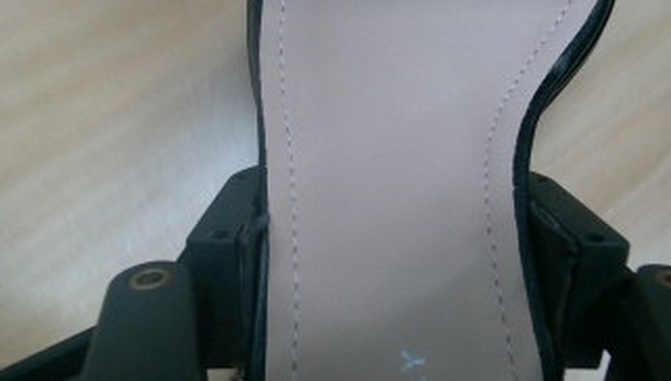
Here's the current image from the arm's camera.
So how far away from us is the beige insole at <391, 197> in this picture? Answer: about 3.3 inches
If I'm looking through this camera, how far away is the spot at pixel <563, 204>? Answer: about 3.3 inches
Distance of the spot at pixel <379, 185> from camera < 5 inches? Answer: yes
Let me know the depth of the spot at pixel <289, 269>. Answer: about 3.2 inches
How far off is the spot at pixel <517, 7> from whoever took this picture? Answer: about 3.5 inches
